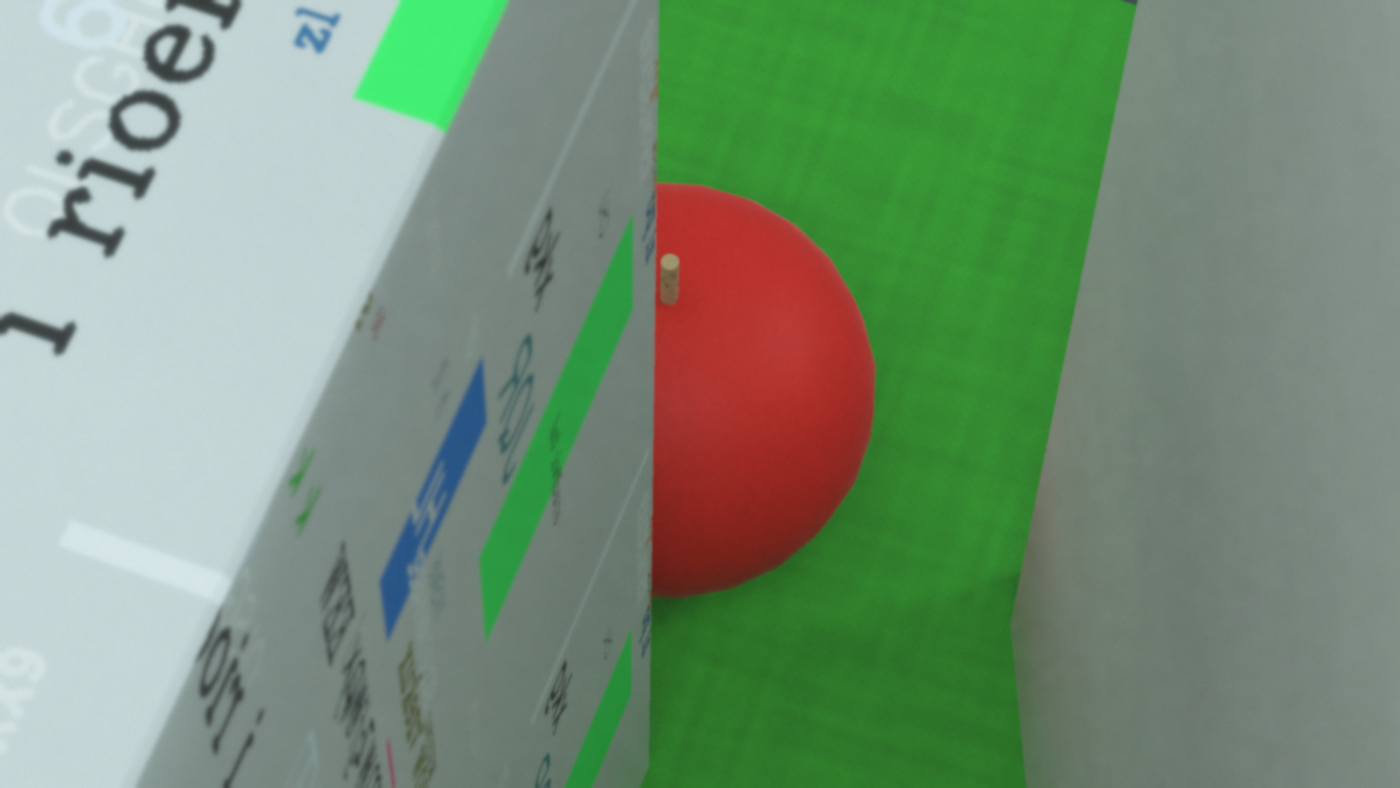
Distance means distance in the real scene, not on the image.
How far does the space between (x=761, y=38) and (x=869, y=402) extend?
0.302 feet

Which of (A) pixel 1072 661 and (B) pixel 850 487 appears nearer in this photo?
(A) pixel 1072 661

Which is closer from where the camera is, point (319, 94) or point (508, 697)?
point (319, 94)

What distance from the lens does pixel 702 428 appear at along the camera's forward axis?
564 mm

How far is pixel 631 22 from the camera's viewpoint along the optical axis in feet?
1.321

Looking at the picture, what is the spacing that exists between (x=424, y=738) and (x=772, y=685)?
7.26 inches

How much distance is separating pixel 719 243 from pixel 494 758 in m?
0.127

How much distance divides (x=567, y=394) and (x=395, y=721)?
0.048 meters

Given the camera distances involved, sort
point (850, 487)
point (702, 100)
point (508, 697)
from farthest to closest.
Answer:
1. point (702, 100)
2. point (850, 487)
3. point (508, 697)

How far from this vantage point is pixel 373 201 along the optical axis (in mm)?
338

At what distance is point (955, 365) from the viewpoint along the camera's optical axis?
0.627 meters

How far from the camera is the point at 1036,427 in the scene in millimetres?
622

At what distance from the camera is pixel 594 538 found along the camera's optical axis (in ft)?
1.583

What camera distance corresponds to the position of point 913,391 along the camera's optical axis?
0.625m

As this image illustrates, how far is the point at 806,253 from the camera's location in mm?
582

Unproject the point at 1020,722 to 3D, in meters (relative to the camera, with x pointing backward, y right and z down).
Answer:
(-0.599, 0.047, 0.048)

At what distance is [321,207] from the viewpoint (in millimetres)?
338

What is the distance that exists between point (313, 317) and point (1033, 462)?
0.298 meters

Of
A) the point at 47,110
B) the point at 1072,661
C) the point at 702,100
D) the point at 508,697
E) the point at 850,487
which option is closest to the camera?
the point at 47,110

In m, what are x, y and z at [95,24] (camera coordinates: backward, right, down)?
(-0.346, -0.052, -0.032)

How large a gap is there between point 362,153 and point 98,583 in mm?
44

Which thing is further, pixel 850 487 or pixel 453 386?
pixel 850 487

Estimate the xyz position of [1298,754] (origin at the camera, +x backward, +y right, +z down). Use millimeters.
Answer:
(-376, 56, 33)
